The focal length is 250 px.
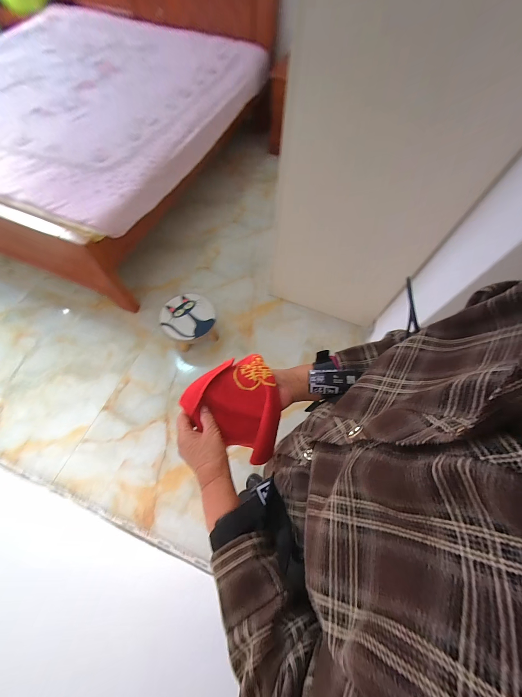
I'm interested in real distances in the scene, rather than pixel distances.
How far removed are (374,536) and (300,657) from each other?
5.71 inches

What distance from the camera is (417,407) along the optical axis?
16.8 cm

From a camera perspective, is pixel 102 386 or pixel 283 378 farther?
pixel 102 386

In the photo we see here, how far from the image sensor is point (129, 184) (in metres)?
1.112

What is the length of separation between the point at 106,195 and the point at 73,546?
4.297 ft

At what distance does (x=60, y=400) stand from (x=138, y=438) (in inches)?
18.08

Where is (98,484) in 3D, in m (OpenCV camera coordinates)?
(-0.686, 0.573, 1.069)

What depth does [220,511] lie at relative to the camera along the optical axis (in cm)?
28.4

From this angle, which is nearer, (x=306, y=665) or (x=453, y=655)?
(x=453, y=655)

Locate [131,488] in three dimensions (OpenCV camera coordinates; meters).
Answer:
(-0.539, 0.584, 1.056)

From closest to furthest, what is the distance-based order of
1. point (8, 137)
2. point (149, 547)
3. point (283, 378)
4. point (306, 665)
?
point (306, 665)
point (283, 378)
point (149, 547)
point (8, 137)

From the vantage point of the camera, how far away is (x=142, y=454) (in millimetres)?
1122

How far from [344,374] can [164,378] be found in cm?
113.3

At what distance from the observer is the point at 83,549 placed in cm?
83.9

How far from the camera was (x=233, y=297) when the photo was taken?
1.459 metres

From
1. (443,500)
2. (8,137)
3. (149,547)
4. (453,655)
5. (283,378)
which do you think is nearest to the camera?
(453,655)

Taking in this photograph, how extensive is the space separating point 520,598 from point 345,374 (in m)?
0.253

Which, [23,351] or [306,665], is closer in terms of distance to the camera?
[306,665]

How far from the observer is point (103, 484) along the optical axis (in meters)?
1.068

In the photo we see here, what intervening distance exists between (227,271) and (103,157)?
0.794 meters

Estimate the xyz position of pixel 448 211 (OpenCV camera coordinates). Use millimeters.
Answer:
(616, -450, 831)

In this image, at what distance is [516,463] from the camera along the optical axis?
0.108 metres

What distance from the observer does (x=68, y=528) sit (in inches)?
34.34
